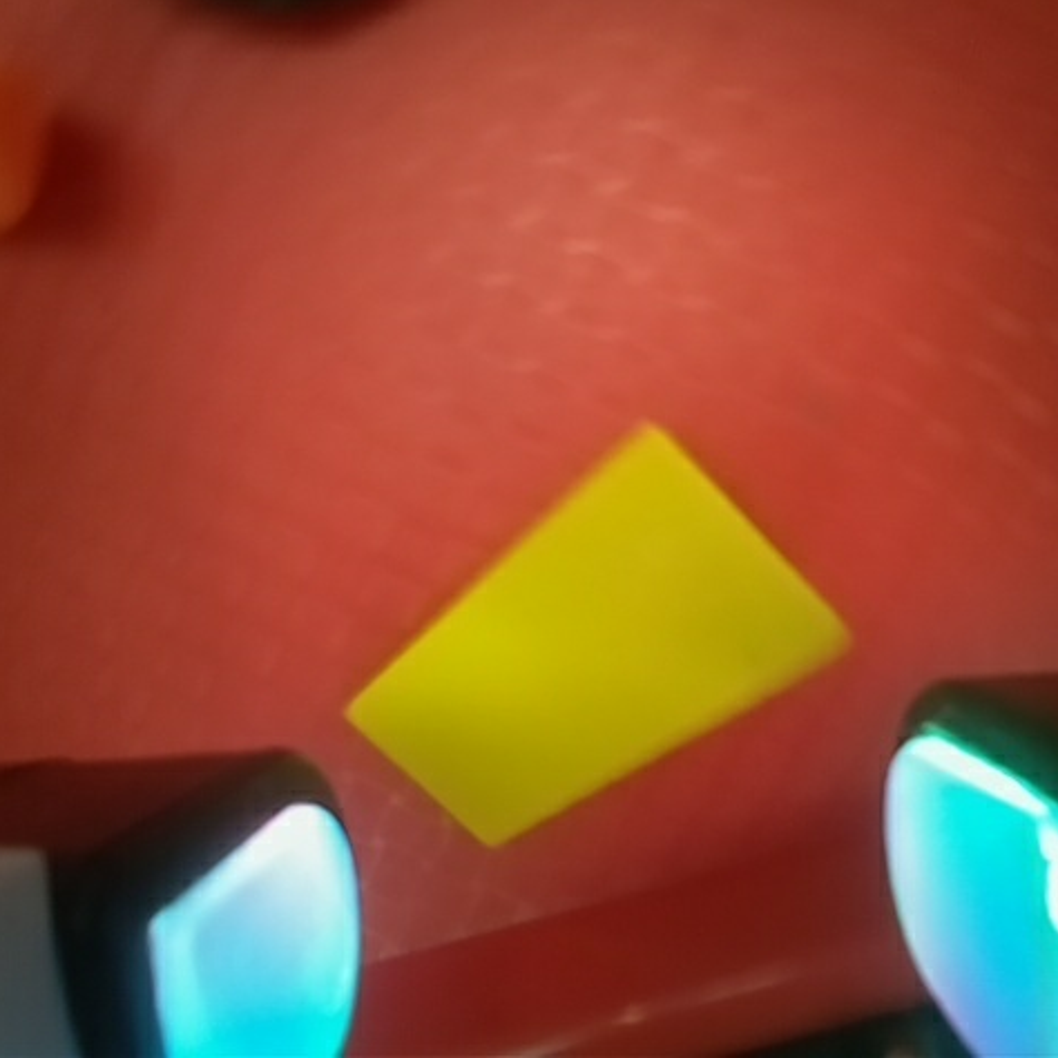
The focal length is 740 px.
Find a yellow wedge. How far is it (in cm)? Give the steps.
Position in the image: (606, 639)
Edge pixels: (450, 813), (753, 526)
Span in pixels = sqrt((753 - 450)^2 + (813 - 526)^2) = 417 px
True span: about 6.2 cm
Depth = focal length * true span / span in pixels = 740 * 6.2 / 417 = 11.0 cm
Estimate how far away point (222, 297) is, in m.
0.10
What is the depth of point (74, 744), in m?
0.11
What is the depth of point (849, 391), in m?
0.10
